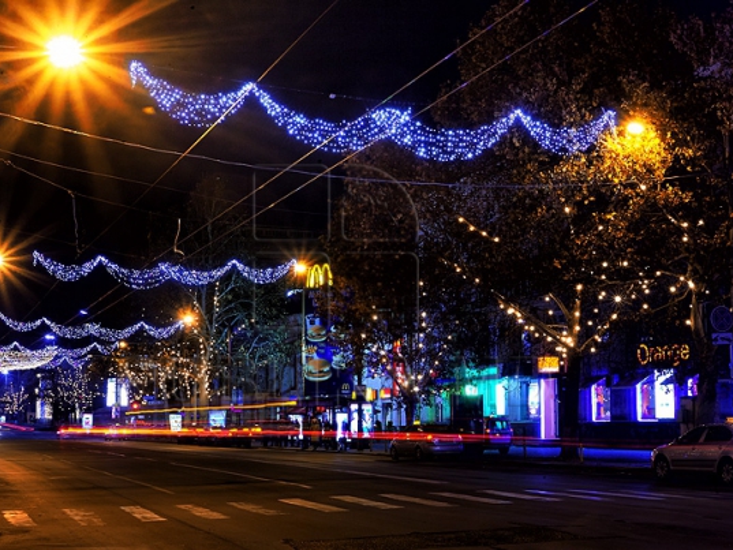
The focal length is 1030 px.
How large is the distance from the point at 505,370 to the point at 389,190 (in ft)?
61.9

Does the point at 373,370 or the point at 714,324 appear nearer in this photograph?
the point at 714,324

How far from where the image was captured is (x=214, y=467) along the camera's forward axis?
103 ft

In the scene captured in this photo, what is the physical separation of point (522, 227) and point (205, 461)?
13.6 meters

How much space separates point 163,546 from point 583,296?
2379 centimetres

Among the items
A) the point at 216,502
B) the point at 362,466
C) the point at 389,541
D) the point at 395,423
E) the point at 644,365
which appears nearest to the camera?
the point at 389,541

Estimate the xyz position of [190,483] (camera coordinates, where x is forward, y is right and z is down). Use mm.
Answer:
(23954, -4133, 4904)

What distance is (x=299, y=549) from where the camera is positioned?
12384 millimetres

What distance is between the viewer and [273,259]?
65696mm

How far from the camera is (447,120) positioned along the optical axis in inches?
1415

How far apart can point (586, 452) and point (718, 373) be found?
15080mm

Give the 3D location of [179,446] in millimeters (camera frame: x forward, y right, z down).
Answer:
(60280, -11051, 10168)

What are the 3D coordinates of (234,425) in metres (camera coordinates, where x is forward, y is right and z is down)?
(61.06, -7.91, 8.97)

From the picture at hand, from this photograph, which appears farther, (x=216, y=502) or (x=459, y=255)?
(x=459, y=255)

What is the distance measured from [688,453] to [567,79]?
12.5 m

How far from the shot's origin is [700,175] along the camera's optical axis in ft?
92.2

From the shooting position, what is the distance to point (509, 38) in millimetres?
31768

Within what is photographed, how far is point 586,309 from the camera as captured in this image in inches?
1498

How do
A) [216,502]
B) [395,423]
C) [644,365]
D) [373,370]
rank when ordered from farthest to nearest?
1. [395,423]
2. [373,370]
3. [644,365]
4. [216,502]

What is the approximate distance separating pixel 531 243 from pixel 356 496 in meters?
16.9

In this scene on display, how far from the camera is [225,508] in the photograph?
17.7 meters

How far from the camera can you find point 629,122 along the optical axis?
2684 centimetres

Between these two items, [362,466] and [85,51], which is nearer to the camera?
[85,51]
